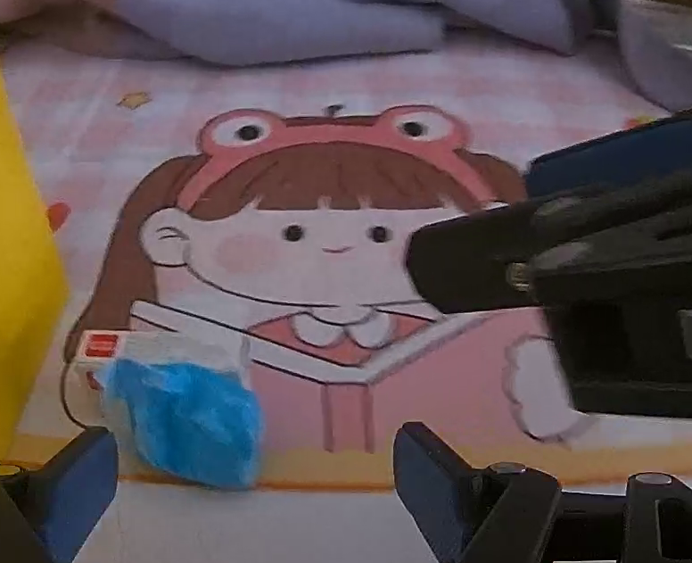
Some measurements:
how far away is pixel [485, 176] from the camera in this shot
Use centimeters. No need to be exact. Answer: The camera is 31 centimeters from pixel [485, 176].
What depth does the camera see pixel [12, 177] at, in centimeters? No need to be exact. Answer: I'd say 20 centimeters.
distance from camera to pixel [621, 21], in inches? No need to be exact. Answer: Maybe 15 inches.
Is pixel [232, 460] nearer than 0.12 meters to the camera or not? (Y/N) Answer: N
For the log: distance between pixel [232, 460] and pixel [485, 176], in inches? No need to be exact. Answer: The distance is about 8 inches.
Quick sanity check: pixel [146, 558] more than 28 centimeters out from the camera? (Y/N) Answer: N
